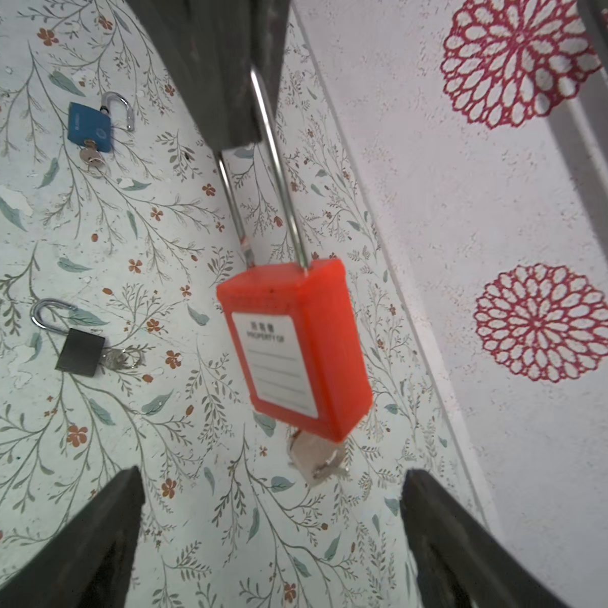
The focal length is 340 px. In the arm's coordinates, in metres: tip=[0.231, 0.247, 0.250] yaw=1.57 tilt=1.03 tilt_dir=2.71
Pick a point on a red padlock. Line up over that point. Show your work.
Red padlock: at (301, 342)
Going straight down, the gripper lands at: (101, 468)
Error right in the picture ≈ -0.007 m, after correcting for the viewing angle (in raw pixels, the point is right of the landing spot)
Error up in the picture ≈ 0.032 m
Picture right, in the arm's axes = (cos(yaw), sin(yaw)) = (cos(1.57), sin(1.57)) = (0.001, 1.000)
Picture up, in the arm's axes = (-sin(yaw), cos(yaw)) = (-1.000, 0.001)
Move = error right × picture right + error up × picture up = -0.007 × (0.001, 1.000) + 0.032 × (-1.000, 0.001) = (-0.032, -0.007) m
New position = tip + move = (0.231, 0.247) + (-0.032, -0.007) = (0.199, 0.240) m
Length of the move = √((-0.032)² + (-0.007)²) = 0.033 m
Already lined up (within 0.02 m)? 0.033 ≥ 0.02, so no
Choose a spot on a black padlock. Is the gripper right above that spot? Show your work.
Black padlock: at (79, 351)
Going straight down, the gripper lands at: (101, 468)
Error right in the picture ≈ -0.034 m
Error up in the picture ≈ 0.081 m
Picture right, in the arm's axes = (cos(yaw), sin(yaw)) = (cos(1.57), sin(1.57)) = (0.001, 1.000)
Picture up, in the arm's axes = (-sin(yaw), cos(yaw)) = (-1.000, 0.001)
Move = error right × picture right + error up × picture up = -0.034 × (0.001, 1.000) + 0.081 × (-1.000, 0.001) = (-0.081, -0.034) m
New position = tip + move = (0.231, 0.247) + (-0.081, -0.034) = (0.150, 0.213) m
Length of the move = √((-0.081)² + (-0.034)²) = 0.088 m
Lined up (within 0.02 m)? 0.088 ≥ 0.02, so no
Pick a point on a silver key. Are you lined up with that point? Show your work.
Silver key: at (316, 458)
Going straight down, the gripper lands at: (101, 468)
Error right in the picture ≈ 0.225 m
Error up in the picture ≈ 0.006 m
Picture right, in the arm's axes = (cos(yaw), sin(yaw)) = (cos(1.57), sin(1.57)) = (0.001, 1.000)
Picture up, in the arm's axes = (-sin(yaw), cos(yaw)) = (-1.000, 0.001)
Move = error right × picture right + error up × picture up = 0.225 × (0.001, 1.000) + 0.006 × (-1.000, 0.001) = (-0.006, 0.225) m
New position = tip + move = (0.231, 0.247) + (-0.006, 0.225) = (0.225, 0.472) m
Length of the move = √((-0.006)² + 0.225²) = 0.225 m
Lined up (within 0.02 m)? 0.225 ≥ 0.02, so no
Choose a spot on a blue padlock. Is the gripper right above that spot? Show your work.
Blue padlock: at (89, 128)
Going straight down, the gripper lands at: (101, 468)
Error right in the picture ≈ -0.069 m
Error up in the picture ≈ 0.280 m
Picture right, in the arm's axes = (cos(yaw), sin(yaw)) = (cos(1.57), sin(1.57)) = (0.001, 1.000)
Picture up, in the arm's axes = (-sin(yaw), cos(yaw)) = (-1.000, 0.001)
Move = error right × picture right + error up × picture up = -0.069 × (0.001, 1.000) + 0.280 × (-1.000, 0.001) = (-0.280, -0.069) m
New position = tip + move = (0.231, 0.247) + (-0.280, -0.069) = (-0.049, 0.178) m
Length of the move = √((-0.280)² + (-0.069)²) = 0.288 m
Lined up (within 0.02 m)? 0.288 ≥ 0.02, so no
